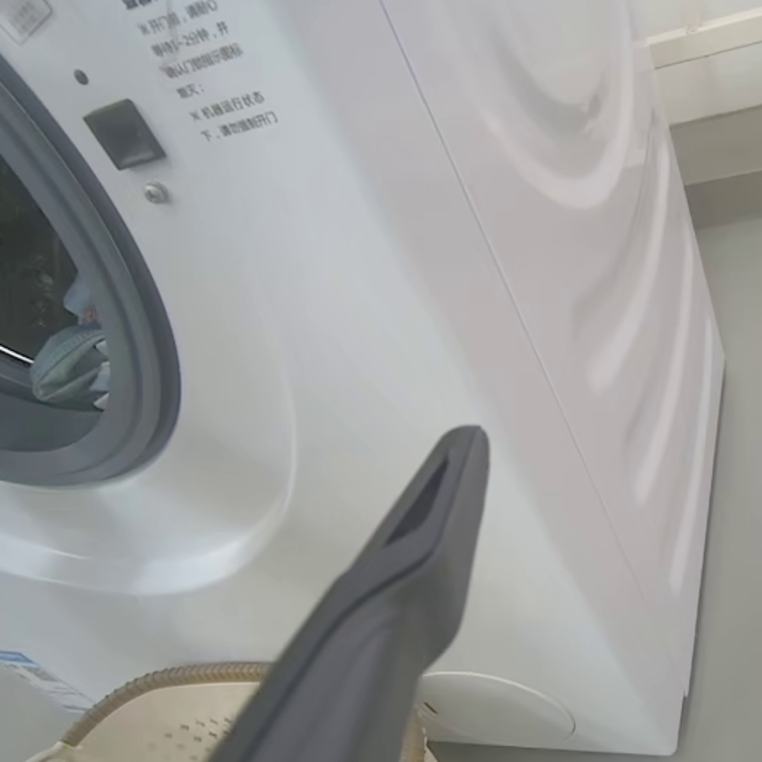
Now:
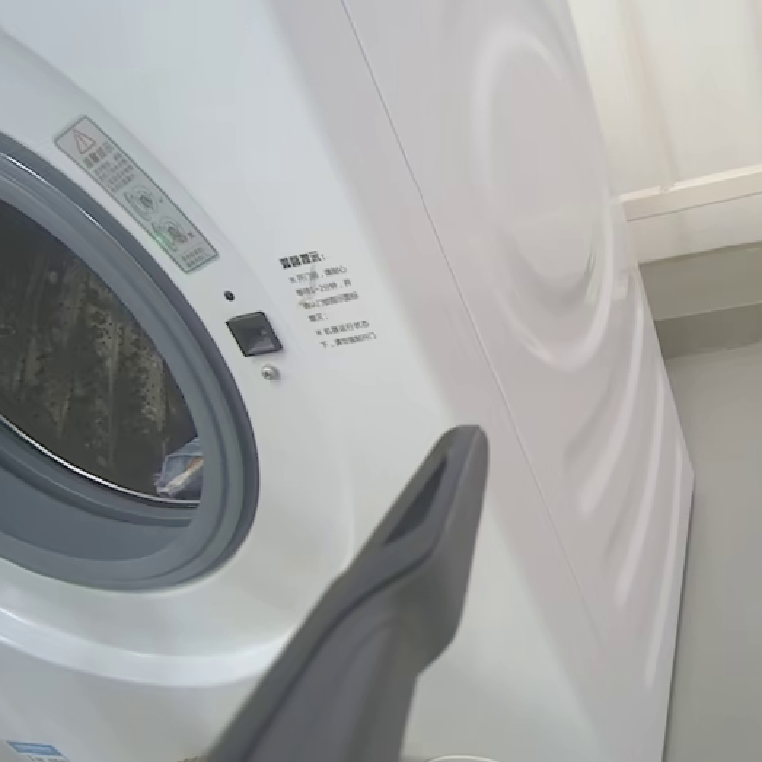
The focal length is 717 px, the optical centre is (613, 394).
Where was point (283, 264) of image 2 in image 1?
[127, 3]
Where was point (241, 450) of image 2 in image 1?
[143, 307]
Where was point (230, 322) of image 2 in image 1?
[90, 118]
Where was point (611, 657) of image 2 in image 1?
[632, 561]
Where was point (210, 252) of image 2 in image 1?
[43, 9]
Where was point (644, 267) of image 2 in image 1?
[671, 128]
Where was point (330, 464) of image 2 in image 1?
[255, 321]
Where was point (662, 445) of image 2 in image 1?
[690, 319]
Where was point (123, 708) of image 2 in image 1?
[81, 617]
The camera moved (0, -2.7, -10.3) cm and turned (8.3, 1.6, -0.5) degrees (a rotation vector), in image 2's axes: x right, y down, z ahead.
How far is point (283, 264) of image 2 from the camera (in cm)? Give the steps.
Match in image 1: (127, 3)
Lens distortion: too large to triangulate
Estimated depth ≈ 31.9 cm
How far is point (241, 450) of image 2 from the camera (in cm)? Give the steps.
Match in image 1: (143, 307)
Lens distortion: small
Corrected for the turn = (143, 307) rotated by (-8.3, -1.6, 0.5) degrees = (118, 406)
Shift in x = 118 − 241 = -123 px
Pixels from centre = 118 − 613 = -495 px
Depth = (focal length × move right − pixels from centre × move ahead) / shift = (717 × 0 − (-495) × (-10.3)) / (-123) = (0 − 5098.5) / (-123) = -5098.5 / (-123) = 41.5 cm
